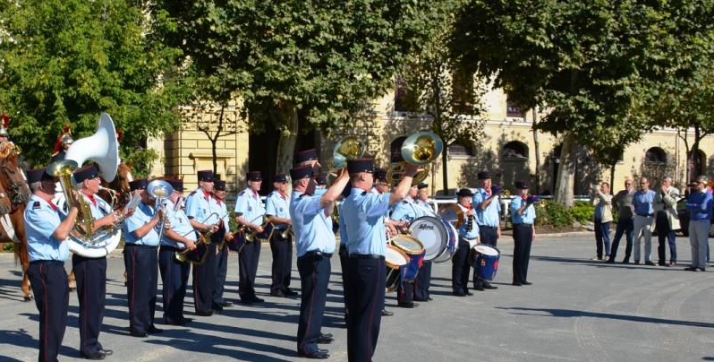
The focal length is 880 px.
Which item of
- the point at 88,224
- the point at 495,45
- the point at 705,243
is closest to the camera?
the point at 88,224

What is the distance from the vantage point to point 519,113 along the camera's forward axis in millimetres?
43972

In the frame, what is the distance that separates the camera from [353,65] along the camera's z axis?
26285mm

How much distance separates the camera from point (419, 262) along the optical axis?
1262cm

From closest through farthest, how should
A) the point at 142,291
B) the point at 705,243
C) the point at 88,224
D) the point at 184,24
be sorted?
the point at 88,224 < the point at 142,291 < the point at 705,243 < the point at 184,24

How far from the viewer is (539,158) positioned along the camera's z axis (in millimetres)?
43819

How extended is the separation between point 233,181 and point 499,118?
14012 mm

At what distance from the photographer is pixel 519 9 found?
29.6 metres

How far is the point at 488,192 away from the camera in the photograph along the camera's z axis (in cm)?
1611

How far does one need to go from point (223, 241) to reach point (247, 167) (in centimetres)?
2491

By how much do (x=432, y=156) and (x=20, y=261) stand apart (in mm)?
10034

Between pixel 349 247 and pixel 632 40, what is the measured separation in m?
22.7

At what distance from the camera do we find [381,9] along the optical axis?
1047 inches

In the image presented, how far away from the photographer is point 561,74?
31647mm

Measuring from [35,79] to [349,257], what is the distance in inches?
534

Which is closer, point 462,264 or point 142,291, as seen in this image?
point 142,291

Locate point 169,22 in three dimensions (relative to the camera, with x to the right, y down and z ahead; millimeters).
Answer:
(-5146, -4345, 23845)

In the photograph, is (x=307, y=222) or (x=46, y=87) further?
(x=46, y=87)

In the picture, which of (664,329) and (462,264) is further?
(462,264)

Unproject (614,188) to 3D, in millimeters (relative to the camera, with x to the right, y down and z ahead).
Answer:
(13461, 396, 47760)

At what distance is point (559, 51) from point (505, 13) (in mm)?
2394

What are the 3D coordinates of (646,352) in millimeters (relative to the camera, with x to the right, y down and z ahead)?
(3148, 1873, 9968)

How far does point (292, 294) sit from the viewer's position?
14176 millimetres
